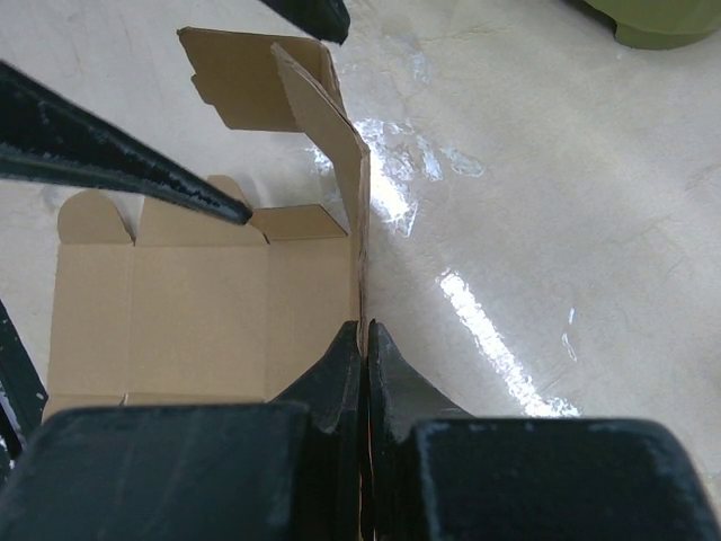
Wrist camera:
From the camera, how far is the spot at pixel (402, 241)? Measure in cm. Number only. -> 28.8
The spot at pixel (345, 397) vs the spot at pixel (448, 82): is the first one nearer the camera? -> Yep.
Looking at this photo, would you say the spot at pixel (67, 138) is nearer to the camera than the spot at pixel (454, 278)? -> Yep.
In terms of distance from the camera, does the spot at pixel (488, 86) exceed the spot at pixel (685, 17)? -> Yep.
